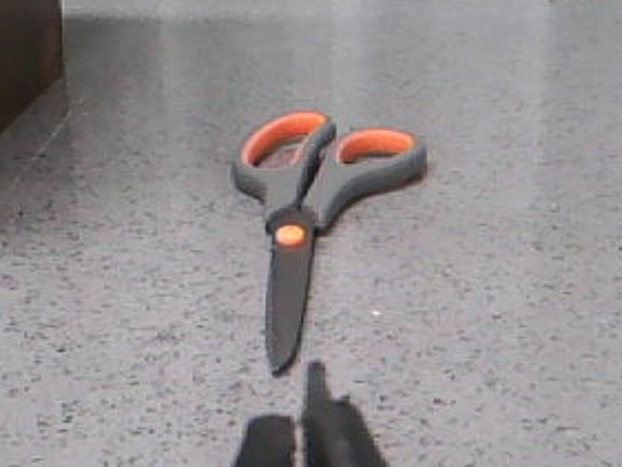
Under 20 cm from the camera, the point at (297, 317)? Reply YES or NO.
NO
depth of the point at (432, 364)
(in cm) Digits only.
32.2
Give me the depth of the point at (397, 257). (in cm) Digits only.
38.7
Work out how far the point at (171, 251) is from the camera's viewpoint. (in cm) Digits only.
39.1
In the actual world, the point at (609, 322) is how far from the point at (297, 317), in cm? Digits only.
9.8
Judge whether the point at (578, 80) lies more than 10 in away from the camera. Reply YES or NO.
YES
